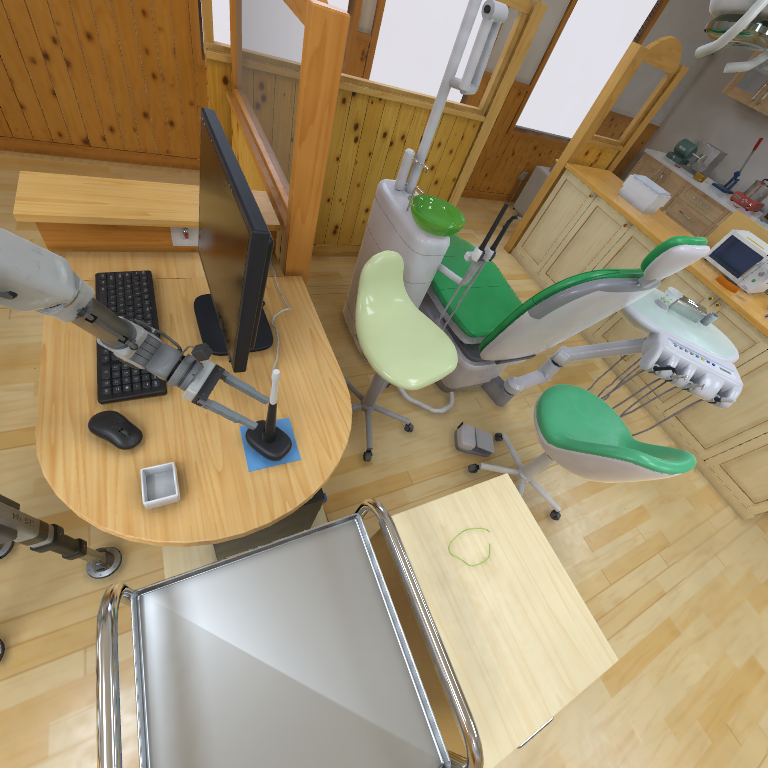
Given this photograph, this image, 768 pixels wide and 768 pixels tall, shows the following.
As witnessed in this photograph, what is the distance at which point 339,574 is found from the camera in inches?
26.28

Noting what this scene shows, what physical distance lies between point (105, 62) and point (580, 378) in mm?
3643

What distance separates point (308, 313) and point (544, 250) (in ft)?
9.06

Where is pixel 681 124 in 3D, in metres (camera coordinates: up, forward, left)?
(2.924, 4.090, -3.352)

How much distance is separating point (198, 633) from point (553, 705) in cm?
71.5

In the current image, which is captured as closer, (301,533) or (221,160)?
(301,533)

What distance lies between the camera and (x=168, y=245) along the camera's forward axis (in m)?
1.14

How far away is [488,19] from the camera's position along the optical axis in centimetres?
109.6

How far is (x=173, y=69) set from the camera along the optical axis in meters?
2.29

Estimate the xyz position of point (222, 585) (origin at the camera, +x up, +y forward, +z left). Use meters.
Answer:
(-0.337, 0.606, 0.270)

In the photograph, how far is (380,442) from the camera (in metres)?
1.83

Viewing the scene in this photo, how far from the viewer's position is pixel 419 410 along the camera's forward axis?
6.662 ft

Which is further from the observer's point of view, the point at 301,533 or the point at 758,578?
the point at 758,578

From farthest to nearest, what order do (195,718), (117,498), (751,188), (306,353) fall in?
(751,188) > (306,353) > (117,498) > (195,718)

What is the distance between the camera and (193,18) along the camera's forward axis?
2.14 m

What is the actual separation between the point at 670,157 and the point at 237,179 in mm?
5103

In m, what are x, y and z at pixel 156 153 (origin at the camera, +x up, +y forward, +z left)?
(1.655, 2.607, 1.634)

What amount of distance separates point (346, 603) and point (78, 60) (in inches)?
125.80

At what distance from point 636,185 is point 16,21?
3.86m

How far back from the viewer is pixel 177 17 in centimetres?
212.3

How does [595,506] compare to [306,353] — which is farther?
[595,506]

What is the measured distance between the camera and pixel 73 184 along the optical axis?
1.00 meters

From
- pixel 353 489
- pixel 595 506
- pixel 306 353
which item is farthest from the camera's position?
pixel 595 506
